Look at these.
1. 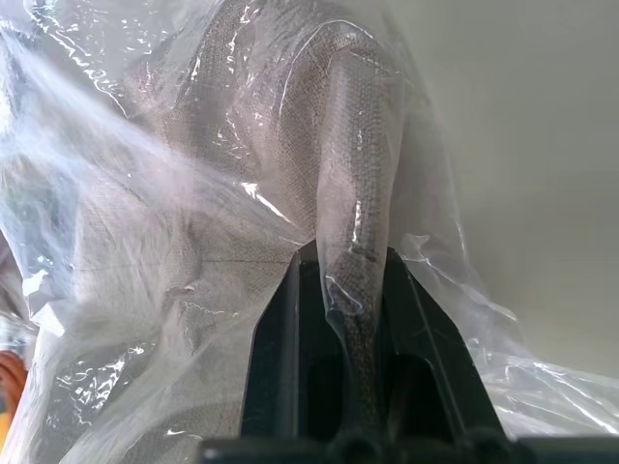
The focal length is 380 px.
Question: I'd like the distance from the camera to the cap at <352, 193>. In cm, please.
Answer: 7cm

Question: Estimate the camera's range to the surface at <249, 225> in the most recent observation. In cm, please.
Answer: 12cm

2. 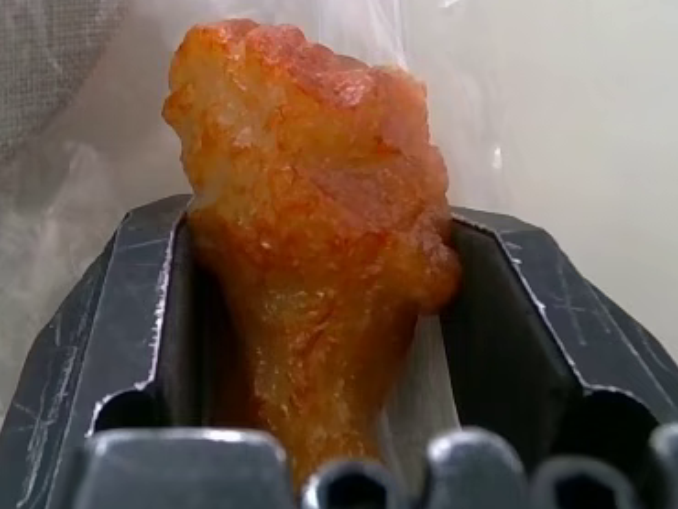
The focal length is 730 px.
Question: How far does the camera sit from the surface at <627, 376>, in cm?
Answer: 7cm

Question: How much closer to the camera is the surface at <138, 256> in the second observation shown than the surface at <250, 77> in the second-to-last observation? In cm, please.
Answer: 3cm

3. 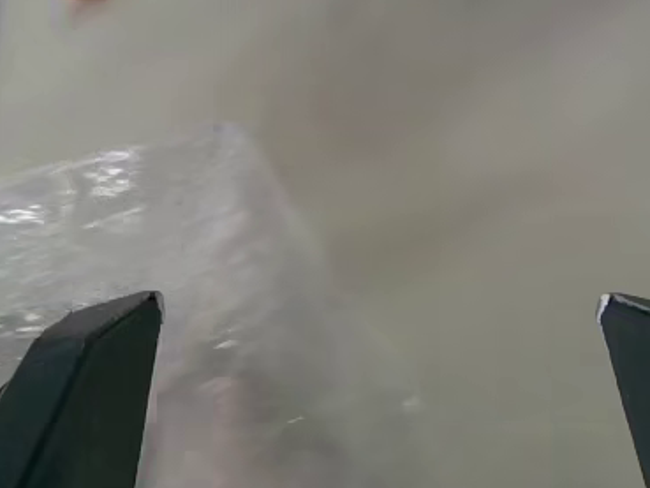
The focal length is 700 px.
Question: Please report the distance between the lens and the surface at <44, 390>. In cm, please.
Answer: 7cm

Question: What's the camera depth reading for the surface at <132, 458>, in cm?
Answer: 9cm

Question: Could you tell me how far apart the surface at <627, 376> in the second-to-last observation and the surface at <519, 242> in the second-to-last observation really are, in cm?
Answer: 2cm

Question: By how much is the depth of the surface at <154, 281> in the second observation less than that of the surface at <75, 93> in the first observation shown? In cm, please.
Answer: 7cm

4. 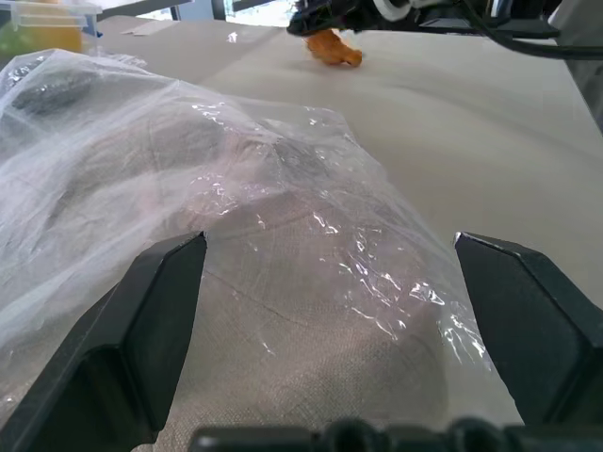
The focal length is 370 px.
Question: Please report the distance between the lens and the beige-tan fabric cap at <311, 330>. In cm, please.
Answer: 13cm

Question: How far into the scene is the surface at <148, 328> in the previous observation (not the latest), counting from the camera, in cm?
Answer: 10cm

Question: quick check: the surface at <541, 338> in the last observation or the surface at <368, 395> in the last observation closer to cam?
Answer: The surface at <541, 338> in the last observation

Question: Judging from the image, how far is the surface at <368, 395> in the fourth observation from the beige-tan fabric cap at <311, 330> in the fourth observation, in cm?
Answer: 3cm

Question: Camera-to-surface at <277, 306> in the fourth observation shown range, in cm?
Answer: 14cm

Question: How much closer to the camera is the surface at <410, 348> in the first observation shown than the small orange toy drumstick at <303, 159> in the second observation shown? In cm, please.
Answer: 2cm

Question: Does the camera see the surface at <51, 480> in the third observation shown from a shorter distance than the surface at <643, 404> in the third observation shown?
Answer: Yes

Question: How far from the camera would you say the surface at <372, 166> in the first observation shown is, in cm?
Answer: 7cm

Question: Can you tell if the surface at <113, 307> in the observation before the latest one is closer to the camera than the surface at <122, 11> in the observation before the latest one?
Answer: Yes

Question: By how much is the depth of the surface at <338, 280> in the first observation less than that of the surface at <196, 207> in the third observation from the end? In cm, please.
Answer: 2cm

